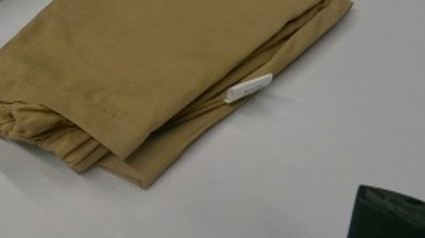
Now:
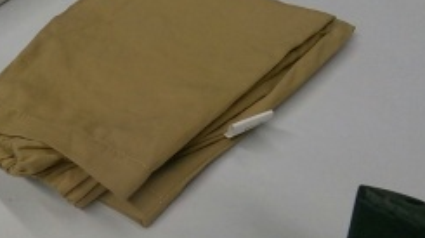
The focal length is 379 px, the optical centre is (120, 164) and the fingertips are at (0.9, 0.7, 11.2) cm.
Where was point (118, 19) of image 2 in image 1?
[118, 1]
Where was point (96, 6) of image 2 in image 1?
out of view
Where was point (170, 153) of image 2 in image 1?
[170, 114]
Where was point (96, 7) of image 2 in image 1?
out of view
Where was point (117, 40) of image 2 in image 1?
[117, 19]
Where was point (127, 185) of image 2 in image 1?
[126, 143]
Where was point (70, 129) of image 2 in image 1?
[69, 94]
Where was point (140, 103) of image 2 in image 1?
[139, 72]
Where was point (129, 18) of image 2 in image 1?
out of view
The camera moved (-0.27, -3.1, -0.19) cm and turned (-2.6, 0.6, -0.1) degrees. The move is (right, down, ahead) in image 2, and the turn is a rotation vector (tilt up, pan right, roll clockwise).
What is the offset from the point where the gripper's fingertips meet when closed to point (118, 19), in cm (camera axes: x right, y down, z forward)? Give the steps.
Match in image 1: (118, 1)
Lens distortion: small
Corrected for the turn = (118, 1) rotated by (2.6, -0.6, 0.1) degrees = (114, -20)
Parallax in y = -20 - 19 = -39 px
Pixels from centre = -20 - 164 = -184 px
Depth = (focal length · move down - pixels from centre · move ahead) / parallax = (379 · (-3.1) - (-184) · (-0.19)) / (-39) = (-1174.9 - 34.96) / (-39) = -1209.86 / (-39) = 31.0 cm
Right of the camera = (x - centre x) · depth / focal length = (118 - 120) · 31.0 / 379 = -0.2 cm
Down from the camera = (y - centre y) · depth / focal length = (19 - 164) · 31.0 / 379 = -11.9 cm
From the fingertips = (right, down, depth) - fingertips = (-0.2, -11.9, 31.0) - (0.9, 0.7, 11.2) = (-1.1, -12.6, 19.8) cm
Is that point where the fingertips would close? no
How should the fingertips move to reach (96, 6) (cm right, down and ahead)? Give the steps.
Match in image 1: out of view, so can't triangulate
Depth by eye ≈ 31.6 cm
Right of the camera ≈ -2.1 cm
Down from the camera ≈ -13.3 cm
From the fingertips = (right, down, depth) - fingertips = (-2.1, -13.3, 31.6) - (0.9, 0.7, 11.2) = (-3.0, -14.0, 20.4) cm
Is that point where the fingertips would close? no
